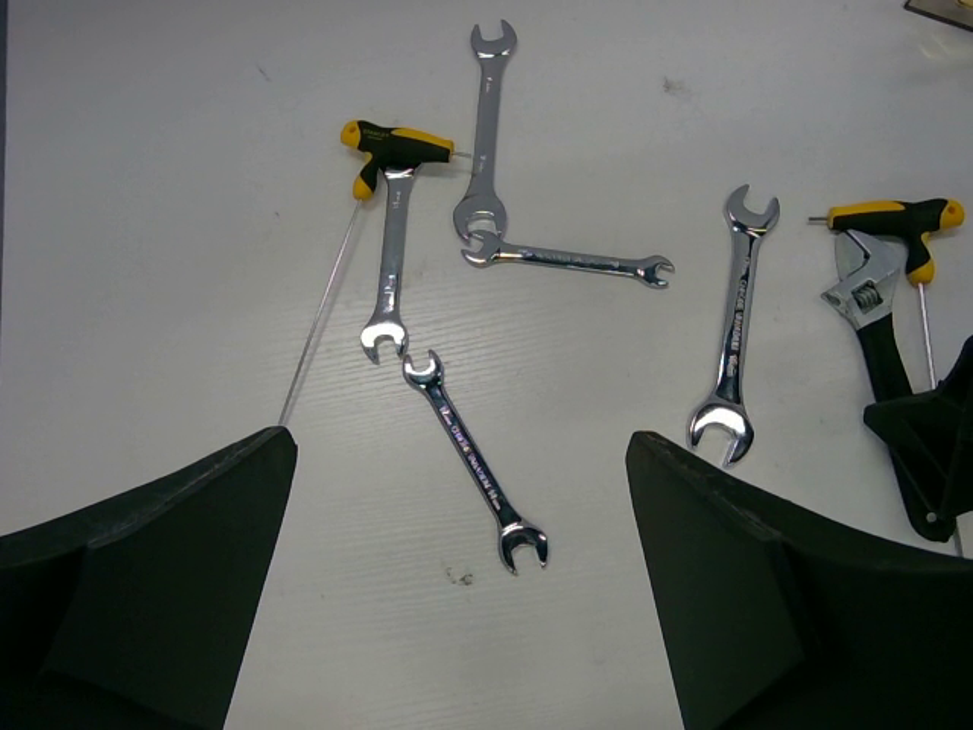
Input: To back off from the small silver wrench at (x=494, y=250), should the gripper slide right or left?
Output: Left
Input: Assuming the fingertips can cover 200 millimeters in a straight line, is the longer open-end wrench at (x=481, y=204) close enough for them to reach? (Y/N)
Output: N
